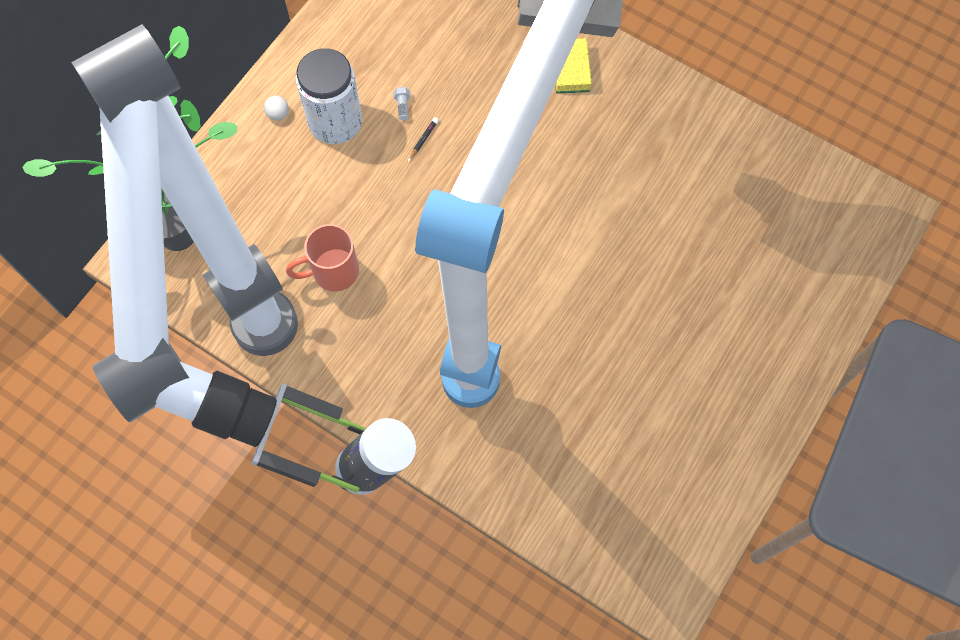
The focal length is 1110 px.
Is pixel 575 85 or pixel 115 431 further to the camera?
pixel 115 431

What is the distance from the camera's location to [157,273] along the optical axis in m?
1.210

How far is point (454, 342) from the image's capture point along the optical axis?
142.7 cm

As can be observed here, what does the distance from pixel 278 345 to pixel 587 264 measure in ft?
1.620

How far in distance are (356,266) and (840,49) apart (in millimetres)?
1593

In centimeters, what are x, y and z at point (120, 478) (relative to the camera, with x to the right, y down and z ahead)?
(-76.3, 33.6, 235.9)

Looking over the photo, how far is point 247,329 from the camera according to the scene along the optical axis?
165.5cm

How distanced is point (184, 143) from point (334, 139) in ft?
1.830

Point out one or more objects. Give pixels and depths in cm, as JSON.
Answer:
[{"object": "ball", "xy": [276, 107], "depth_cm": 179.7}, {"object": "bottle", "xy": [376, 455], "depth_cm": 124.2}]

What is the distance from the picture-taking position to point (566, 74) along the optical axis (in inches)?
72.10

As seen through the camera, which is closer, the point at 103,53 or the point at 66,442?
the point at 103,53

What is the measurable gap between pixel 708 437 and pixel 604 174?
45.7 cm

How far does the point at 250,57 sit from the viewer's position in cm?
257.5

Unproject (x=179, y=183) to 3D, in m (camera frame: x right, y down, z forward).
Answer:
(-0.349, -0.158, 1.290)

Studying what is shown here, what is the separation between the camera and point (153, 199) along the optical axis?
1.189 metres

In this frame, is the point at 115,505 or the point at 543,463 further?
the point at 115,505

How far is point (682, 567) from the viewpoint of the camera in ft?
5.207

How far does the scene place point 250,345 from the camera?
5.449 feet
